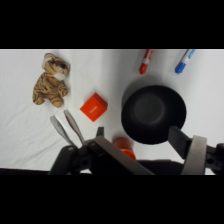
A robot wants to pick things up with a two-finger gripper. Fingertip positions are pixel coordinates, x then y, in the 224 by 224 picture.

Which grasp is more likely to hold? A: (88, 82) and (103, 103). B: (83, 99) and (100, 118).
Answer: B

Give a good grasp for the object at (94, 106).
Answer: [[85, 97], [101, 116]]

